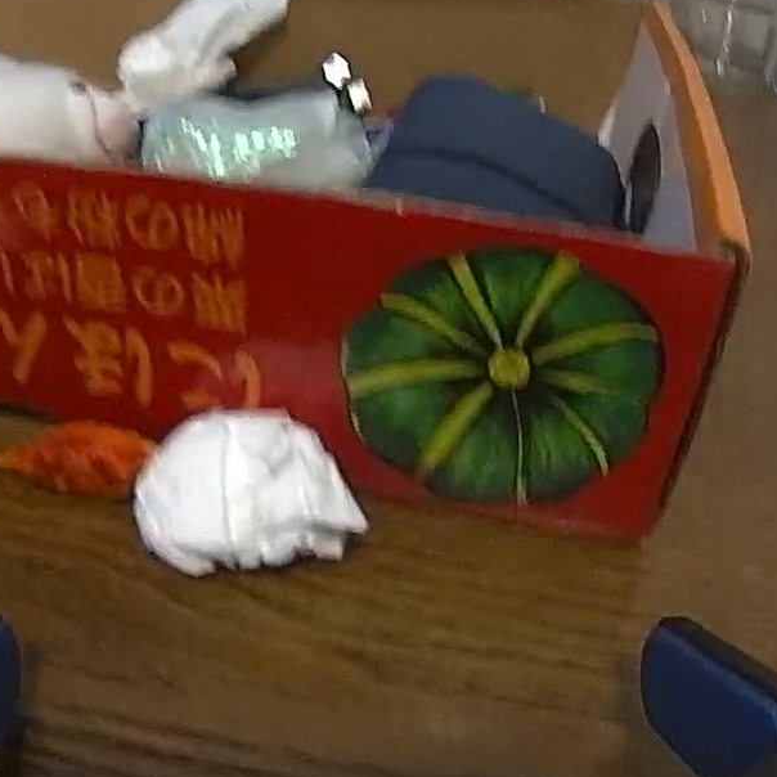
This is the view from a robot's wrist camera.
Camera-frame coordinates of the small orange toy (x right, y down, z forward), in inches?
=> (-2.1, 0.5, 7.7)
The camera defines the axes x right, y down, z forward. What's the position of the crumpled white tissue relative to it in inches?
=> (-0.6, 0.7, 6.9)
